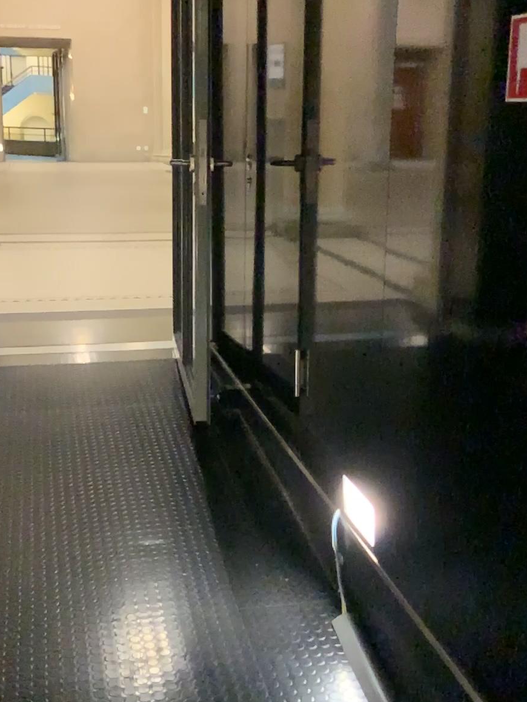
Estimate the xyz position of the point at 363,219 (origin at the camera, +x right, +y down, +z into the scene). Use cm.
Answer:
(26, -34, 247)

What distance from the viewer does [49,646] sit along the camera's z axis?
2.55 meters

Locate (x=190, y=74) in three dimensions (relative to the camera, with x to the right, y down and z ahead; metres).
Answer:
(-0.32, -1.20, 4.15)

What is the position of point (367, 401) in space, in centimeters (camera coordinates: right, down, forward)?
(27, 13, 257)

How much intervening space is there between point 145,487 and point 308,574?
0.84 m

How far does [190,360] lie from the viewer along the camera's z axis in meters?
4.39

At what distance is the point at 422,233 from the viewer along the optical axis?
222 centimetres

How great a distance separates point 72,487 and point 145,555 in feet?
1.98

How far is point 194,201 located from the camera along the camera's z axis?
429 cm

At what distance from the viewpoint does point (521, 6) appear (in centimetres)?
169

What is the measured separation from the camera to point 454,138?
6.55 ft

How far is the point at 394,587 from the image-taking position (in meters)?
2.49

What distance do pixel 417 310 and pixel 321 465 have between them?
0.92 m

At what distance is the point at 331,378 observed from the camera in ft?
9.51

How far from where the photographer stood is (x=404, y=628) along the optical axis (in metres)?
2.44
